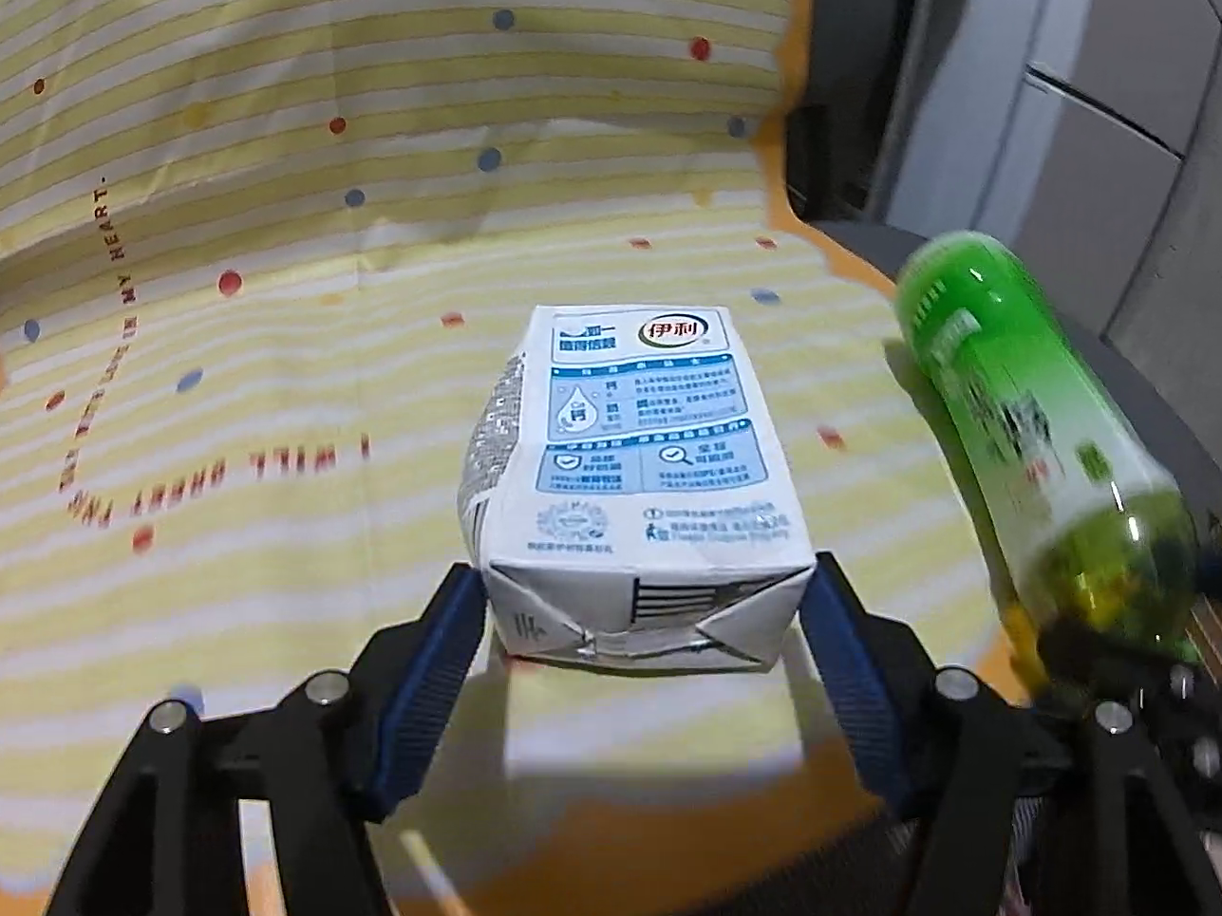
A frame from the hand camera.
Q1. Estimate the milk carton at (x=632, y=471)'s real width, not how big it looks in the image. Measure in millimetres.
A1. 73 millimetres

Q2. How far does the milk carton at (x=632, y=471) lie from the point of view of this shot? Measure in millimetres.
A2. 125 millimetres

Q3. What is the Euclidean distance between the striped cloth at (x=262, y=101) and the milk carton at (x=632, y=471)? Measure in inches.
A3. 10.8 inches

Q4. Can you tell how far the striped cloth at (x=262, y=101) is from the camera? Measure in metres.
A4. 0.217 metres

